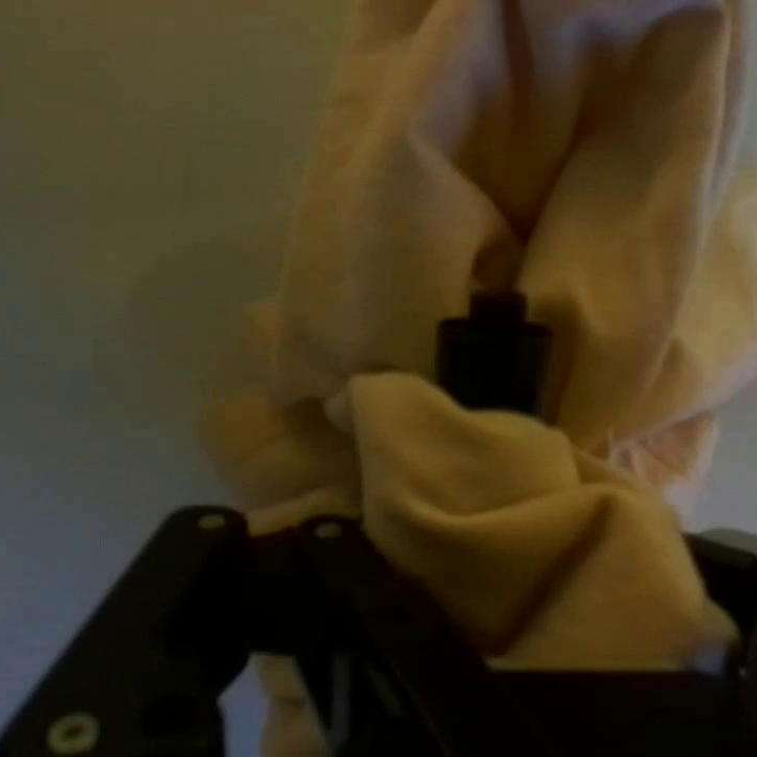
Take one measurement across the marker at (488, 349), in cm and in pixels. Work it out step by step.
Physical span ≈ 2.1 cm
Opposite edges: (437, 343), (547, 356)
Span in the image = √((547 − 437)² + (356 − 343)²) = 111 px
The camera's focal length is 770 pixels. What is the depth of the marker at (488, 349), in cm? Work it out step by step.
Depth = focal length × physical span ÷ span in the image = 770 × 2.1 ÷ 111 = 14.6 cm
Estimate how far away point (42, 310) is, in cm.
22.9
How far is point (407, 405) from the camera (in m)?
0.135
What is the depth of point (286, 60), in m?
0.215
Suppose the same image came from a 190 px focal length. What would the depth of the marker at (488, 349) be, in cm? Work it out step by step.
Depth = focal length × physical span ÷ span in the image = 190 × 2.1 ÷ 111 = 3.6 cm
